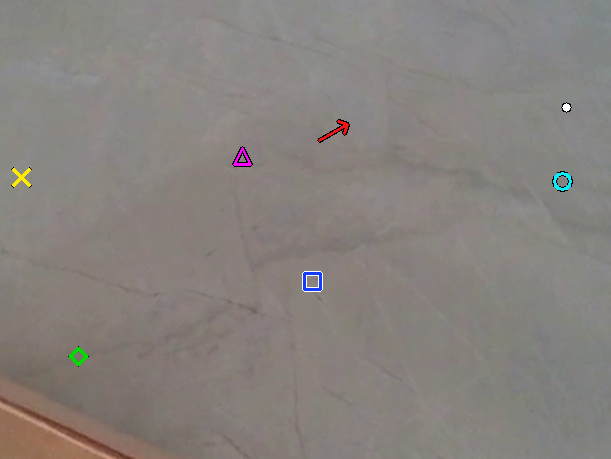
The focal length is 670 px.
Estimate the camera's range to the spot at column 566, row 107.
27.7 cm
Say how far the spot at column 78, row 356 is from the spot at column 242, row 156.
9.7 cm
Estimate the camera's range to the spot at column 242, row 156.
25.9 cm
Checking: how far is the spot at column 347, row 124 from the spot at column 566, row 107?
8.6 cm
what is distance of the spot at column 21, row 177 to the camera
24.9 cm
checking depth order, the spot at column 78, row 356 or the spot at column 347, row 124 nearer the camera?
the spot at column 78, row 356
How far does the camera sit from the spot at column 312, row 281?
24.2 cm
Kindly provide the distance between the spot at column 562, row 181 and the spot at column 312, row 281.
10.3 cm
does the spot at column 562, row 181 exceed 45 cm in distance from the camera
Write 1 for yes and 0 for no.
0
